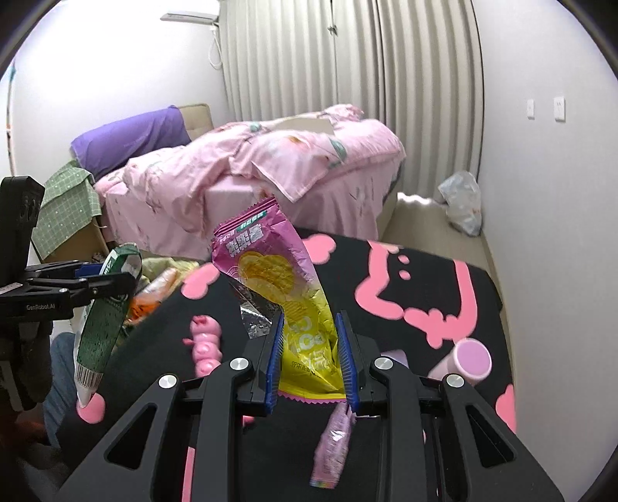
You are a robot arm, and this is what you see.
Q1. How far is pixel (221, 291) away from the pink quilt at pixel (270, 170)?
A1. Estimated: 29.3 centimetres.

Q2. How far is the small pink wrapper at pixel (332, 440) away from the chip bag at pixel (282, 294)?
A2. Estimated: 15.1 centimetres.

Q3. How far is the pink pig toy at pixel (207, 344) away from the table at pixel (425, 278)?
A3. Estimated: 34.8 centimetres.

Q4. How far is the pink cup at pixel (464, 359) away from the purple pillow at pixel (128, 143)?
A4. Estimated: 231.7 centimetres.

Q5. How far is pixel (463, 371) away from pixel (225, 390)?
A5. Estimated: 21.4 centimetres.

